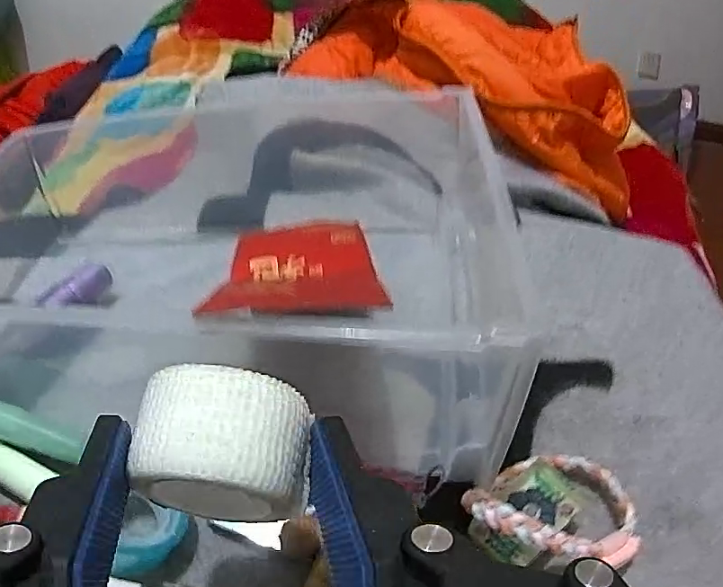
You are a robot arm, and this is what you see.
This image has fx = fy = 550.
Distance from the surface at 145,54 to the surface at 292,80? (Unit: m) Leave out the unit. 0.451
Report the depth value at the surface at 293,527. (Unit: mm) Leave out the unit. 163
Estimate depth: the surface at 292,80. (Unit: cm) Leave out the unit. 45.3
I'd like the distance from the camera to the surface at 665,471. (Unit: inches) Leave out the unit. 7.3
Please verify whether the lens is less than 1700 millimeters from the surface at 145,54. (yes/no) yes
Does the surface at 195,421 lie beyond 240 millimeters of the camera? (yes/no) no
